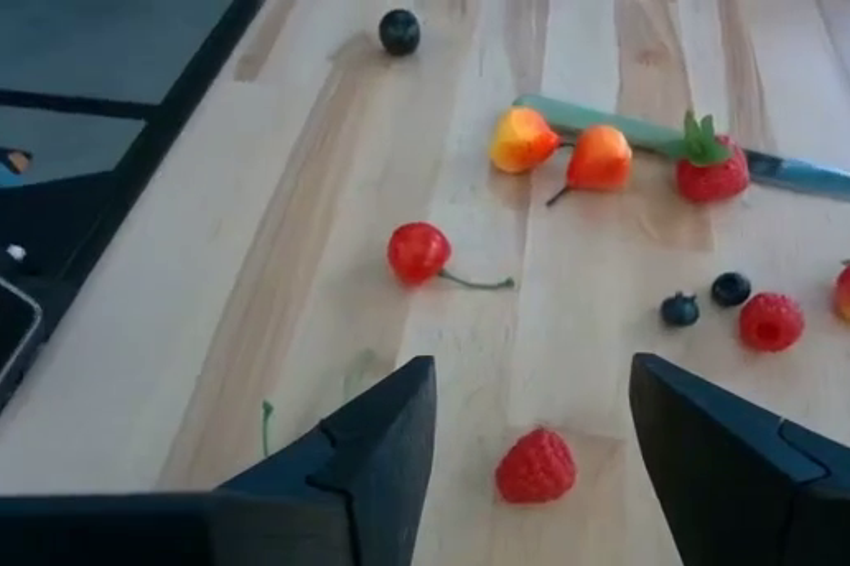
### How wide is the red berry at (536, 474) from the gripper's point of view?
3 cm.

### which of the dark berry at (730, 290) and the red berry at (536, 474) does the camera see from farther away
The dark berry.

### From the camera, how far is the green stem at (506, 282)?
23 cm.

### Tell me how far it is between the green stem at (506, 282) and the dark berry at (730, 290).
10 cm.

